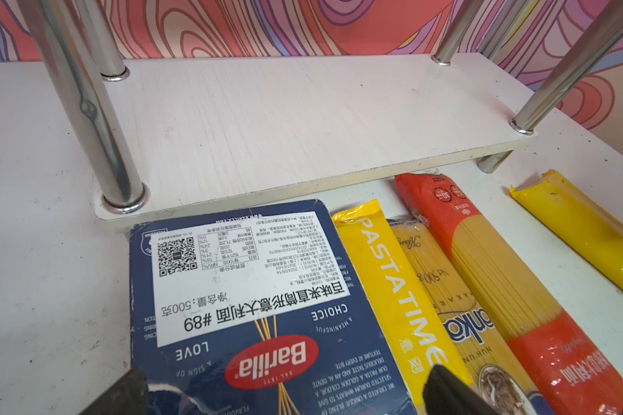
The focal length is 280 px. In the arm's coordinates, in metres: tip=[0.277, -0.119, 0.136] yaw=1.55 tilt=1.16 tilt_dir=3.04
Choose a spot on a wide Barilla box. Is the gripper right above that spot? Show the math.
Wide Barilla box: pixel (261, 352)
Spot straight below the gripper: (264, 410)
Error right in the image ≈ -0.003 m
Error up in the image ≈ 0.025 m
Image right, in the arm's axes = (cos(yaw), sin(yaw)) = (cos(1.55), sin(1.55)) = (0.021, 1.000)
Image up, in the arm's axes = (-sin(yaw), cos(yaw)) = (-1.000, 0.021)
Move = error right × image right + error up × image up = -0.003 × (0.021, 1.000) + 0.025 × (-1.000, 0.021) = (-0.025, -0.002) m
Goal = tip + move = (0.277, -0.119) + (-0.025, -0.002) = (0.252, -0.121) m
Length of the move = √((-0.025)² + (-0.002)²) = 0.025 m
Lined up (within 0.02 m)? 0.025 ≥ 0.02, so no
